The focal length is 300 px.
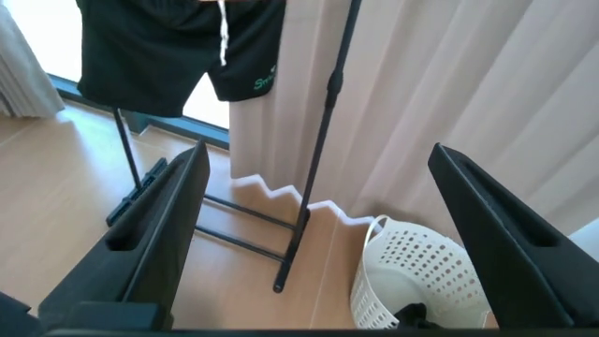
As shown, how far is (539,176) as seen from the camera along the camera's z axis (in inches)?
39.82

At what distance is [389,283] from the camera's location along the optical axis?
124.4 centimetres

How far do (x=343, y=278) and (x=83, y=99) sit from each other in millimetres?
1685

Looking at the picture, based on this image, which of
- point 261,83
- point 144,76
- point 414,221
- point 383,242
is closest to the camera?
point 144,76

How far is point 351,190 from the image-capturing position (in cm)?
132.9

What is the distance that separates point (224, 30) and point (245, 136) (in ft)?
1.941

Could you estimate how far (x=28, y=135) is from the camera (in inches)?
59.10

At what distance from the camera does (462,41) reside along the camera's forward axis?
0.795 meters

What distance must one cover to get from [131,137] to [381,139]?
1.289 m

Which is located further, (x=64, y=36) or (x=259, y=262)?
(x=64, y=36)

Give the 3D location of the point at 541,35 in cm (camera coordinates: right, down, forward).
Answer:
(58.6, -32.2, 72.4)

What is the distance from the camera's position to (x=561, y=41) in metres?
0.723

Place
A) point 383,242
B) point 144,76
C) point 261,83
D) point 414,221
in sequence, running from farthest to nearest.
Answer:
point 414,221 → point 383,242 → point 261,83 → point 144,76

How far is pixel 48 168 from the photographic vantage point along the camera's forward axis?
138.8 centimetres

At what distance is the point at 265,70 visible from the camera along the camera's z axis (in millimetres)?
923

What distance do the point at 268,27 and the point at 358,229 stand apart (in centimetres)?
97.2

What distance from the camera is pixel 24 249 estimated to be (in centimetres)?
112.3

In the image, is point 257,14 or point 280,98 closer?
point 257,14

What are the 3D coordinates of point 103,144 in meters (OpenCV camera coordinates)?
(-0.992, -0.123, 1.535)

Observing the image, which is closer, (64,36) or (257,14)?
(257,14)

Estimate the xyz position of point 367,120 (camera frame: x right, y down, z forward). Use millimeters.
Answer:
(248, -174, 1093)

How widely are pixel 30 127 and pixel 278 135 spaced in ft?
4.397

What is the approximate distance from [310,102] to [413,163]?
0.444 meters
